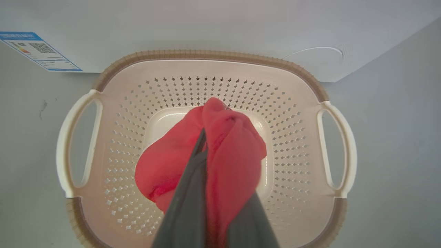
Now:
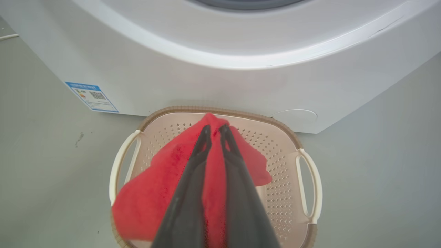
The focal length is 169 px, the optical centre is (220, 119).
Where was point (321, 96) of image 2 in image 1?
[357, 24]
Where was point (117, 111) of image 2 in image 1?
[79, 69]
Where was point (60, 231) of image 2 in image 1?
[41, 215]
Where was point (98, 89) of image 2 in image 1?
[38, 37]
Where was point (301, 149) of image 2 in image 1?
[327, 102]
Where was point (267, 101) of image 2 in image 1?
[278, 37]
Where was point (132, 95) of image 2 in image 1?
[85, 42]
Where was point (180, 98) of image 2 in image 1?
[153, 40]
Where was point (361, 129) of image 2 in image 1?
[384, 75]
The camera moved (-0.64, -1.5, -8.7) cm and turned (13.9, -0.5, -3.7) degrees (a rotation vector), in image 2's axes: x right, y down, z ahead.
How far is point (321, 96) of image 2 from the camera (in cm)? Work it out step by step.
Same point in image 1: (357, 24)
Lens distortion: too large to triangulate
Estimated depth ≈ 32.2 cm
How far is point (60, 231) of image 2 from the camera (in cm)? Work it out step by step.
Same point in image 1: (41, 215)
Lens distortion: too large to triangulate
Estimated depth ≈ 32.6 cm
